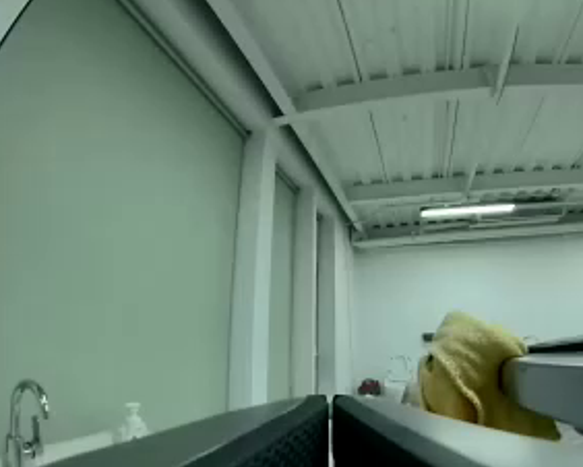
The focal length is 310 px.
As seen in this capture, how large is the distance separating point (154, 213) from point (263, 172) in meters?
1.017

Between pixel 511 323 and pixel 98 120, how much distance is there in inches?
205.34

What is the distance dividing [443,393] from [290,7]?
2.156 meters

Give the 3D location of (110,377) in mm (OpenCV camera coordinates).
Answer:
(-722, 558, 1093)

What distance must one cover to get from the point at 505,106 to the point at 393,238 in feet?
8.927

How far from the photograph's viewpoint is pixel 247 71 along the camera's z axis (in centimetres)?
206.9

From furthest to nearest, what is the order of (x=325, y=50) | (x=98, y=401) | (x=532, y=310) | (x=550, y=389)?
(x=532, y=310), (x=325, y=50), (x=98, y=401), (x=550, y=389)

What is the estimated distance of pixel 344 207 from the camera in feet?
13.399

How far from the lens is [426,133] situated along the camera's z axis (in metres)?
2.805

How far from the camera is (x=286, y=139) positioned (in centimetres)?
272.0

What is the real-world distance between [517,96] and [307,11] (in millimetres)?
1869

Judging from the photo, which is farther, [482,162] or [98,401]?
[482,162]

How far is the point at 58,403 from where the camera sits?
867 millimetres

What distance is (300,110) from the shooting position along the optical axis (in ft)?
7.882

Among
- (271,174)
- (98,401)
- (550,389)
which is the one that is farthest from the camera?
(271,174)

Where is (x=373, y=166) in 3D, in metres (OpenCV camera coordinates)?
(0.935, -0.784, 3.481)

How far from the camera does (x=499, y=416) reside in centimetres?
13.3

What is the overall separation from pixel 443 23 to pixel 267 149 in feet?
5.070

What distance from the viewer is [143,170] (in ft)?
4.680

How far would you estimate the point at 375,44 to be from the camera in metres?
1.922

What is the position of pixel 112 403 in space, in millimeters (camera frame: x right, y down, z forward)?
(-718, 664, 1070)

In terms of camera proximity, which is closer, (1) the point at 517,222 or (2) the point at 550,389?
(2) the point at 550,389

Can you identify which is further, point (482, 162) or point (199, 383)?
point (482, 162)
